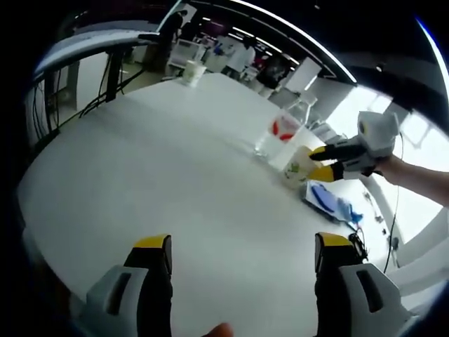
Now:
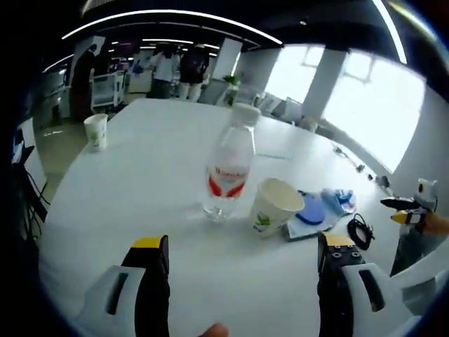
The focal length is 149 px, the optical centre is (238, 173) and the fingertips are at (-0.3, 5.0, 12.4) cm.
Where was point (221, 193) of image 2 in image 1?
[277, 133]
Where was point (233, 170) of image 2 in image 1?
[291, 122]
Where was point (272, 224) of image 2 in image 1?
[299, 173]
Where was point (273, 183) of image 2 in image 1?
[309, 152]
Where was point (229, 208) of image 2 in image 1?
[272, 154]
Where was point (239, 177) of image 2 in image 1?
[293, 128]
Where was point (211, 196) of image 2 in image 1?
[270, 133]
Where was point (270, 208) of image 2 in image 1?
[302, 158]
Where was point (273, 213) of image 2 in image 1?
[304, 162]
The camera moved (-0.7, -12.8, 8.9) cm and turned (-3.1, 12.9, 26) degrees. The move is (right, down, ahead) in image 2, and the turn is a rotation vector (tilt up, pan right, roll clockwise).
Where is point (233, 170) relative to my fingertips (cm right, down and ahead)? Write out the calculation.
Same point in image 1: (291, 122)
Lens distortion: too large to triangulate
Depth by eye ~ 16.9 cm
Right of the camera = (x - centre x) * depth / focal length = (233 - 238) * 16.9 / 149 = -0.6 cm
Down from the camera = (y - centre y) * depth / focal length = (170 - 173) * 16.9 / 149 = -0.3 cm
Offset = (right, down, depth) - fingertips = (-0.6, -0.3, 16.9) - (-0.3, 5.0, 12.4) = (-0.3, -5.3, 4.5) cm
Between the fingers? no
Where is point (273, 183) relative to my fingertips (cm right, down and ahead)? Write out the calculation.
Same point in image 1: (309, 152)
Lens distortion: too large to triangulate
Depth by eye ~ 23.2 cm
Right of the camera ~ 5.6 cm
Down from the camera ~ 1.6 cm
Offset = (right, down, depth) - fingertips = (5.6, 1.6, 23.2) - (-0.3, 5.0, 12.4) = (5.9, -3.4, 10.8) cm
Between the fingers? no
